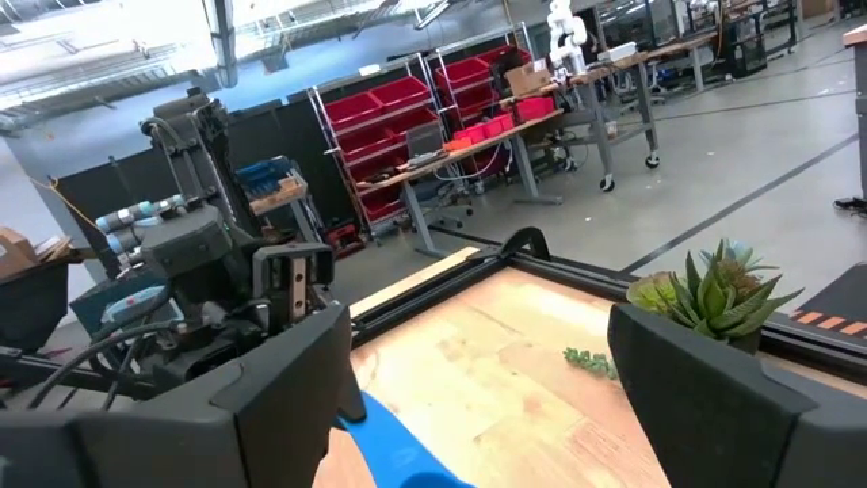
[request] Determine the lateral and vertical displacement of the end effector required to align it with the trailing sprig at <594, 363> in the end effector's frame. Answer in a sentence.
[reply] Correction is 148 mm to the right and 208 mm down.
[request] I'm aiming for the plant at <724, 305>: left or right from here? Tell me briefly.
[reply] Right!
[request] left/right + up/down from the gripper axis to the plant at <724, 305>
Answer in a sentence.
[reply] In the tool frame, pointing the fingers straight at the plant at <724, 305> calls for a shift of 203 mm to the right and 98 mm down.
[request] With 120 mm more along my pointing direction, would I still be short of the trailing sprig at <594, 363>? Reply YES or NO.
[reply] YES
